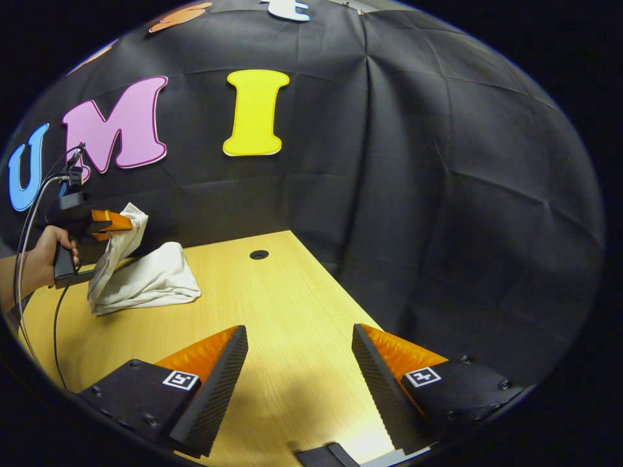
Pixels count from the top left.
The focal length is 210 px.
depth at pixel [198, 143]	42.2 cm
pixel [401, 224] z-depth	58.7 cm
true distance pixel [198, 143] to pixel [442, 125]	65.9 cm
pixel [378, 120] compared to pixel [442, 125], nearer	Pixel [442, 125]
pixel [320, 298] distance to camera	38.1 cm
camera-to-pixel [172, 178] distance	42.9 cm
